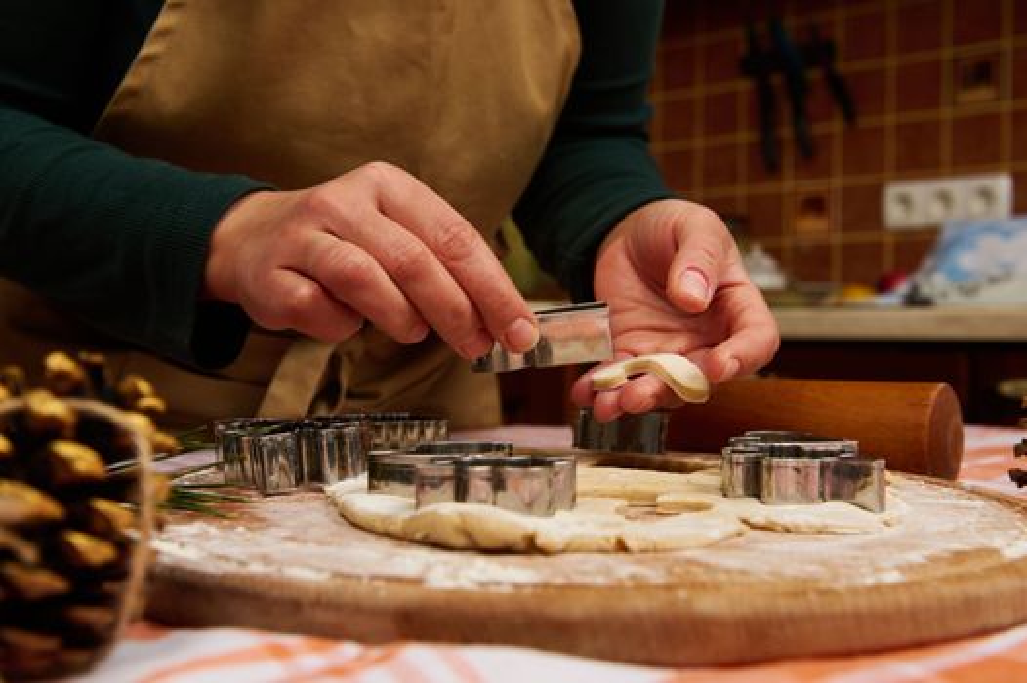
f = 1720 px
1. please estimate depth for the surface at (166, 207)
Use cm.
93.0 cm from the camera.
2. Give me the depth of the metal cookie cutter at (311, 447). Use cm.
90.6 cm, roughly.
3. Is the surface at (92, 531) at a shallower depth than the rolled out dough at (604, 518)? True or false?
true
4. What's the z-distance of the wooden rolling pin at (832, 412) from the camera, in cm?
Maybe 103.2 cm.
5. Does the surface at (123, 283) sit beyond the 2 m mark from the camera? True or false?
false
